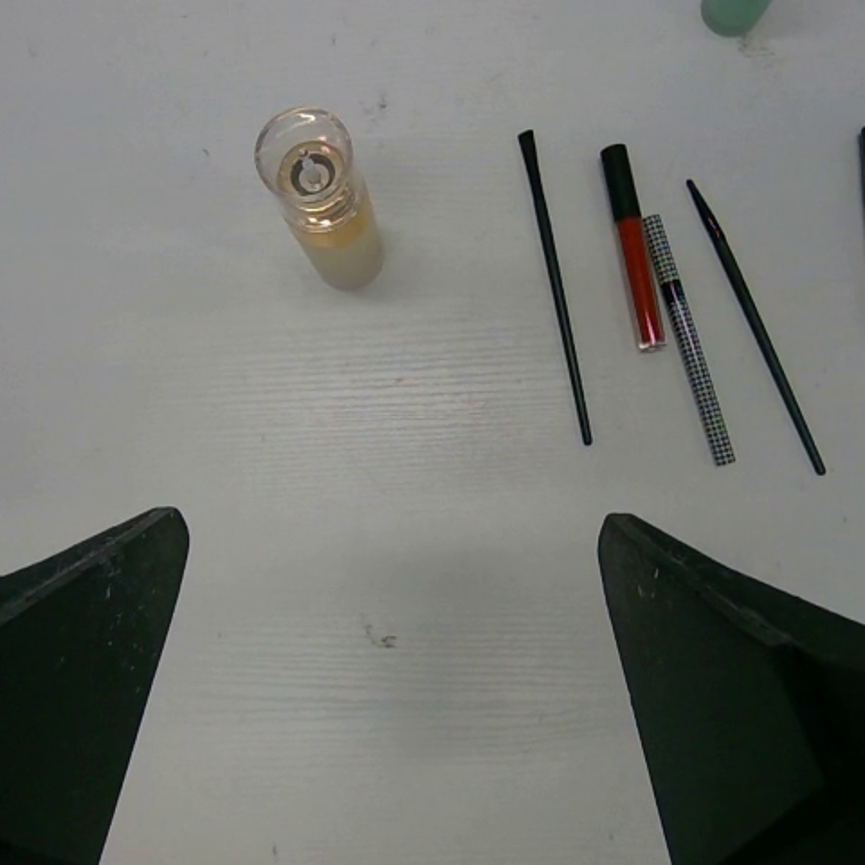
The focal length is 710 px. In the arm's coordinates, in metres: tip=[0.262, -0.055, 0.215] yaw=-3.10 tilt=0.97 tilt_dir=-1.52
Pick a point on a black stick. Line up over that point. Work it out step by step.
Black stick: at (527, 136)
Spot straight below the gripper: (413, 516)
Offset right in the image ≈ 0.057 m
Offset up in the image ≈ 0.193 m
Image right, in the arm's axes = (cos(yaw), sin(yaw)) = (cos(-3.10), sin(-3.10)) = (-0.999, -0.042)
Image up, in the arm's axes = (-sin(yaw), cos(yaw)) = (0.042, -0.999)
Move = offset right * image right + offset up * image up = 0.057 * (-0.999, -0.042) + 0.193 * (0.042, -0.999) = (-0.049, -0.195) m
Goal = tip + move = (0.262, -0.055) + (-0.049, -0.195) = (0.213, -0.250) m
Distance to move = sqrt((-0.049)^2 + (-0.195)^2) = 0.201 m
Lined up before moving (within 0.02 m)? 0.201 >= 0.02, so no
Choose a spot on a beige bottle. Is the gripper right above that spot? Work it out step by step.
Beige bottle: at (303, 154)
Spot straight below the gripper: (413, 516)
Offset right in the image ≈ -0.037 m
Offset up in the image ≈ 0.129 m
Image right, in the arm's axes = (cos(yaw), sin(yaw)) = (cos(-3.10), sin(-3.10)) = (-0.999, -0.042)
Image up, in the arm's axes = (-sin(yaw), cos(yaw)) = (0.042, -0.999)
Move = offset right * image right + offset up * image up = -0.037 * (-0.999, -0.042) + 0.129 * (0.042, -0.999) = (0.042, -0.127) m
Goal = tip + move = (0.262, -0.055) + (0.042, -0.127) = (0.304, -0.182) m
Distance to move = sqrt(0.042^2 + (-0.127)^2) = 0.134 m
Lined up (within 0.02 m)? 0.134 >= 0.02, so no
